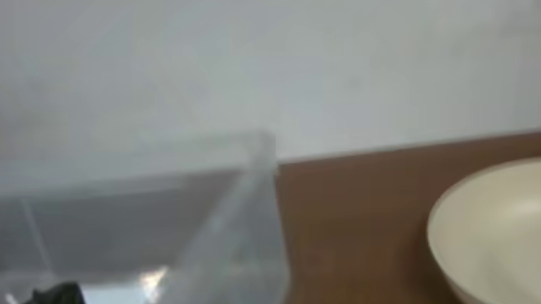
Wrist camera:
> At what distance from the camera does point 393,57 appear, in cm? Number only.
57.9
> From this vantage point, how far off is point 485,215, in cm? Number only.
41.0
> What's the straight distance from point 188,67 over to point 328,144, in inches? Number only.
8.5
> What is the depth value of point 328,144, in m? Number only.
0.654
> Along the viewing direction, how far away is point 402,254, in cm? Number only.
42.0
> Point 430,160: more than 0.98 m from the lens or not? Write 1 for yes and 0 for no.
0
